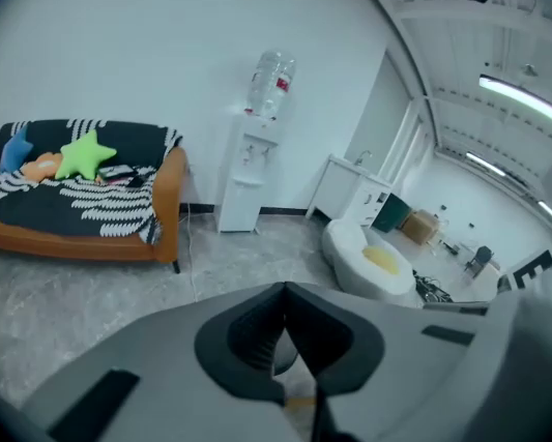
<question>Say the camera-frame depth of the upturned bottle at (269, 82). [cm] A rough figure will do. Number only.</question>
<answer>73</answer>
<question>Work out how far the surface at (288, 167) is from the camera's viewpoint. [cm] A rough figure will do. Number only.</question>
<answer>142</answer>
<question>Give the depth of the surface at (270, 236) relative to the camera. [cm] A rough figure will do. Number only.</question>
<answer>135</answer>
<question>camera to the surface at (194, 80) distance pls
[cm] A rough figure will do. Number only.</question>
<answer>69</answer>
